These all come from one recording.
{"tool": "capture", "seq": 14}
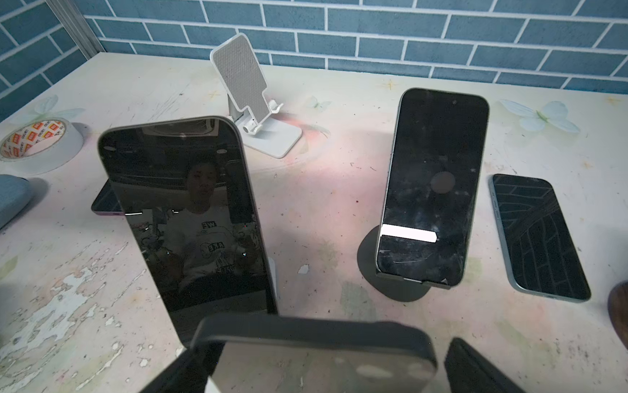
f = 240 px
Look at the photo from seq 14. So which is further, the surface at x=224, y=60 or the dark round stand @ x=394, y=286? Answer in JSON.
{"value": "surface at x=224, y=60"}

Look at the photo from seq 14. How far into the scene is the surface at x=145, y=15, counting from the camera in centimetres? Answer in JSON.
{"value_cm": 56.5}

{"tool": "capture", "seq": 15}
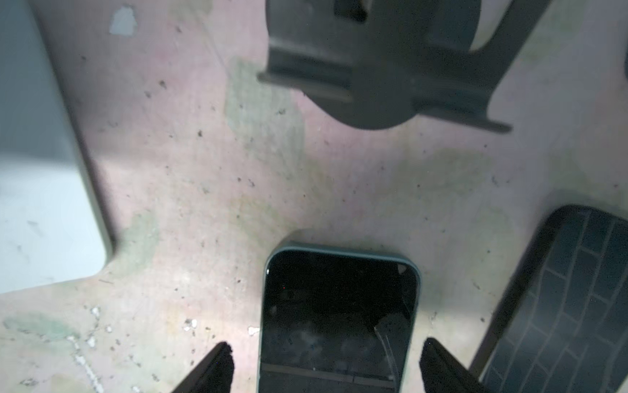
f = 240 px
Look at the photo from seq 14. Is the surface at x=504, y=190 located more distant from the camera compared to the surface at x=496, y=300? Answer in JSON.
{"value": true}

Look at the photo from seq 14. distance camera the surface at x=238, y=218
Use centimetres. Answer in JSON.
{"value_cm": 14.9}

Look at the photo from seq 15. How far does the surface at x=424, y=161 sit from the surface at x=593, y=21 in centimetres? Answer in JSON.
{"value_cm": 8.7}

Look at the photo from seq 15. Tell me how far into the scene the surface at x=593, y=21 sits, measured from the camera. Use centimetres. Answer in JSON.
{"value_cm": 10.3}

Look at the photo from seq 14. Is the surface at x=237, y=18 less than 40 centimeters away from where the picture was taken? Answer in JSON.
{"value": false}

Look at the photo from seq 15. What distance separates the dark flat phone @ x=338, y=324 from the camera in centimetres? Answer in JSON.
{"value_cm": 11.4}

